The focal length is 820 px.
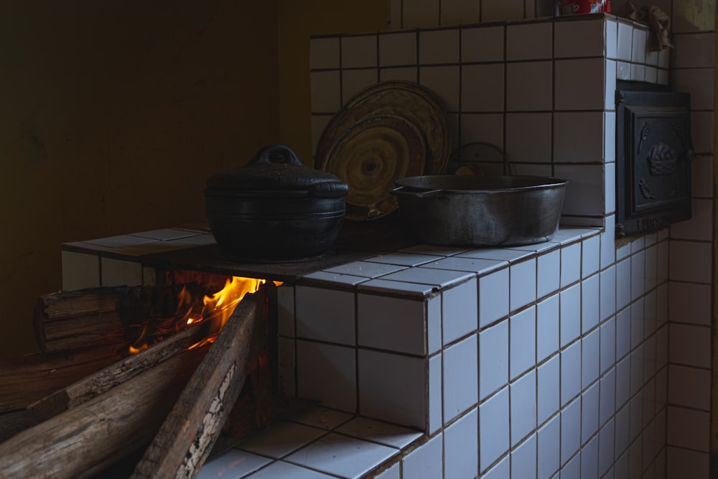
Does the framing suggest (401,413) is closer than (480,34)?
Yes

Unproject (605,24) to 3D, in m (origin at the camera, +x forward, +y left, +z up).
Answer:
(2.07, -0.62, 0.54)

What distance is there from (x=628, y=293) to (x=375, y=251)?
2.95ft

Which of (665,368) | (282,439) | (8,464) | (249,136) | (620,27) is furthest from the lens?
(249,136)

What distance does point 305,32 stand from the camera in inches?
152

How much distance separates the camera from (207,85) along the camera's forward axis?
365 centimetres

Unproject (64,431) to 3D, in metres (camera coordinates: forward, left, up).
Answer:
(1.21, 0.43, -0.28)

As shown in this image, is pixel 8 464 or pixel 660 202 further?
pixel 660 202

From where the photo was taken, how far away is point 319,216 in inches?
68.4

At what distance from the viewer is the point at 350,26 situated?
371 cm

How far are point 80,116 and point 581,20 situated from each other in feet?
6.56

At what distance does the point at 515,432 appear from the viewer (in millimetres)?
1801

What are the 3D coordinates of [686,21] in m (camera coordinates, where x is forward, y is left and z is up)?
(2.52, -1.01, 0.67)

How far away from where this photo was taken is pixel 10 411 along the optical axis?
4.94 ft

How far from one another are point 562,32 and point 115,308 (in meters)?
1.30

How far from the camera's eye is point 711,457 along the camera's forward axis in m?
2.68

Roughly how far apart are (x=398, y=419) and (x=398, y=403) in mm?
30

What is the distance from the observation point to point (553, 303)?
6.29 feet

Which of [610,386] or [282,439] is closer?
[282,439]

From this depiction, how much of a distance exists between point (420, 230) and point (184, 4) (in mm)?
2083

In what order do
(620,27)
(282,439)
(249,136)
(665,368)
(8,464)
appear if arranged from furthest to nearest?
(249,136) → (665,368) → (620,27) → (282,439) → (8,464)

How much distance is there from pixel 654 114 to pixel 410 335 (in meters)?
1.23

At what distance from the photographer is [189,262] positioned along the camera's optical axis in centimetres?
178
